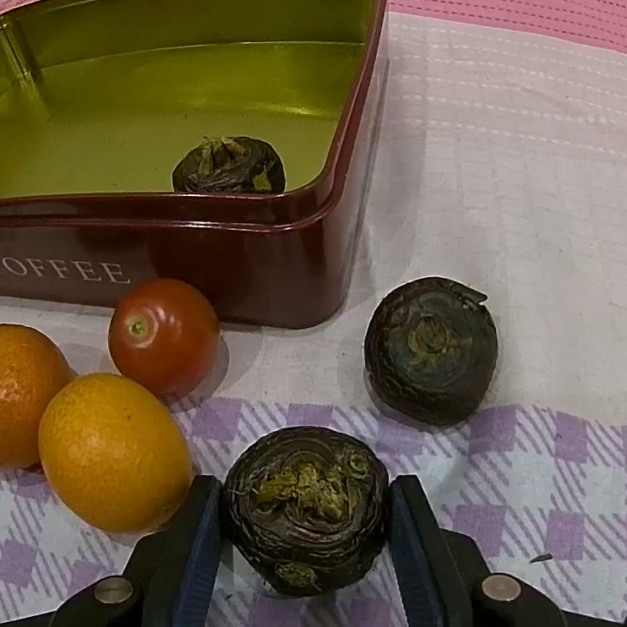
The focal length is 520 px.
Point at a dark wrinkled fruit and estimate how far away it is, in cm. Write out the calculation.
Position in the image: (304, 494)
Opposite edges: (224, 511), (385, 511)
Size in the image = 385 - 224 = 161 px
Real size ≈ 3.5 cm
Distance from the camera = focal length * real size / size in the image = 520 * 3.5 / 161 = 11.3 cm
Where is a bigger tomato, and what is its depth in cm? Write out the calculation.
Position in the image: (163, 327)
Opposite edges: (116, 305), (212, 364)
Size in the image = sqrt((212 - 116)^2 + (364 - 305)^2) = 113 px
Real size ≈ 3.0 cm
Distance from the camera = focal length * real size / size in the image = 520 * 3.0 / 113 = 13.8 cm
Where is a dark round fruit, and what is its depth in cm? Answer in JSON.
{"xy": [243, 163], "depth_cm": 16.2}
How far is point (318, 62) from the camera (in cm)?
23.0
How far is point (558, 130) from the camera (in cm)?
19.5
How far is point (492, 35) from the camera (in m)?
0.24
